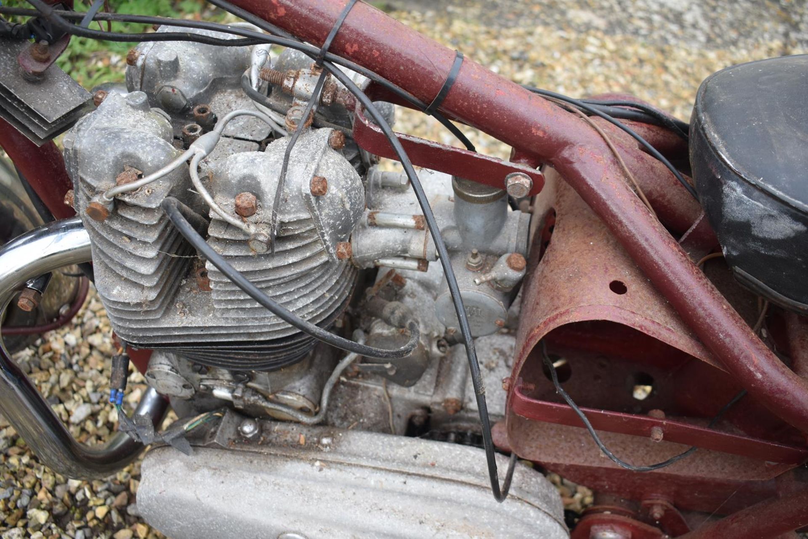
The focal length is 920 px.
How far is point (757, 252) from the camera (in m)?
0.70
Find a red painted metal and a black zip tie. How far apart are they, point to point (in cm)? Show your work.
Red painted metal: pixel (442, 157), depth ≈ 76.6 cm
Black zip tie: pixel (446, 85), depth ≈ 74.9 cm
Offset across the image ≈ 5.6 cm
Depth offset = 76.6 - 74.9 = 1.7 cm
Distance = √(offset across the image² + depth offset²) = √(5.6² + 1.7²) = 5.9 cm
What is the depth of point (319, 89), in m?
0.78
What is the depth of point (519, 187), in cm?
75.7
